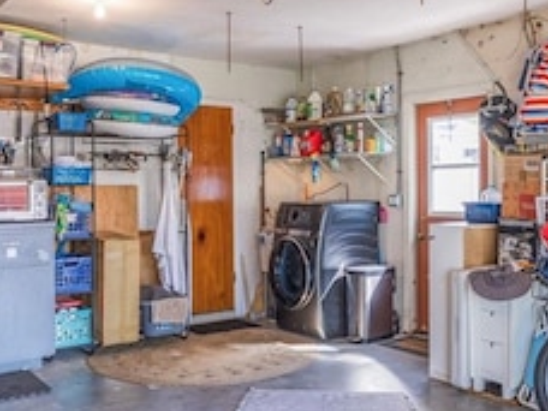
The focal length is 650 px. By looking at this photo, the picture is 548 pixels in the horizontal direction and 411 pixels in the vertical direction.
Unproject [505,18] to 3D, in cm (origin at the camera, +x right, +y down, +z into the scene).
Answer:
(173, -140, 480)

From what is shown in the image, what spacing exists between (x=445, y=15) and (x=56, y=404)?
12.3 ft

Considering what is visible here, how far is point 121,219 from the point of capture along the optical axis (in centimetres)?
589

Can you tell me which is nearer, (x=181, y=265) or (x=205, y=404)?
(x=205, y=404)

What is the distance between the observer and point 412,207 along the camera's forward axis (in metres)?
5.75

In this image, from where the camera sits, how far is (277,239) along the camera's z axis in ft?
19.6

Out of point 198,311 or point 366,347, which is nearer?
point 366,347

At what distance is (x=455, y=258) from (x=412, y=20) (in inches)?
72.4

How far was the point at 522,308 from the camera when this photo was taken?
3954 millimetres

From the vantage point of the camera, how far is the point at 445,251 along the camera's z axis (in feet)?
14.5

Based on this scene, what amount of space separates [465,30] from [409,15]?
68cm

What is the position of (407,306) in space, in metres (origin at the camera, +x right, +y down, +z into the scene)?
(1.19, 0.89, 5.82)

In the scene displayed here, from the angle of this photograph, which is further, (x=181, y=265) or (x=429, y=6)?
(x=181, y=265)

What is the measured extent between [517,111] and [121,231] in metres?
3.47

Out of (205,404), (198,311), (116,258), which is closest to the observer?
(205,404)

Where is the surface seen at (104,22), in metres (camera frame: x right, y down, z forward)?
(-1.30, -1.42, 5.02)

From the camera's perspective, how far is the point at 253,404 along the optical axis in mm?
3950

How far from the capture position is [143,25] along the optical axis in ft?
16.6

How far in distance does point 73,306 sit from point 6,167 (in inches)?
47.8

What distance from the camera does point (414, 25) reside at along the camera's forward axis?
198 inches

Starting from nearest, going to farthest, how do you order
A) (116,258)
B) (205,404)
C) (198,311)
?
(205,404) < (116,258) < (198,311)

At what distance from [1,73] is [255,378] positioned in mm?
2788

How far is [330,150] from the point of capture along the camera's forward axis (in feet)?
20.5
